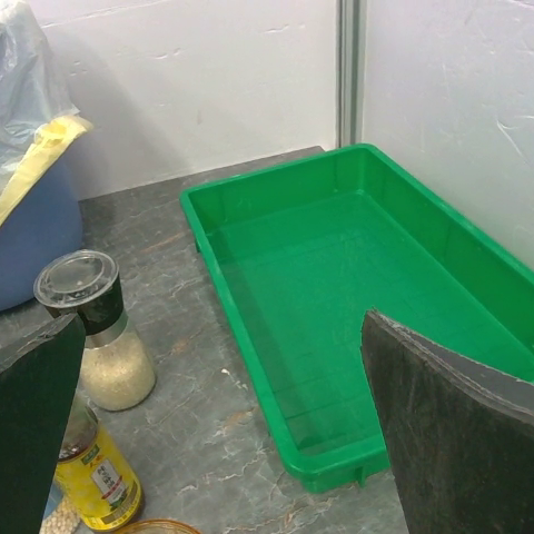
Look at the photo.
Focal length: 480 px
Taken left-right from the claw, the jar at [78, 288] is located 4.0 in left.
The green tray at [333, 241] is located 16.6 in from the end effector's fingertips.
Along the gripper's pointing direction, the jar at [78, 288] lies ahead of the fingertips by 4.9 in.
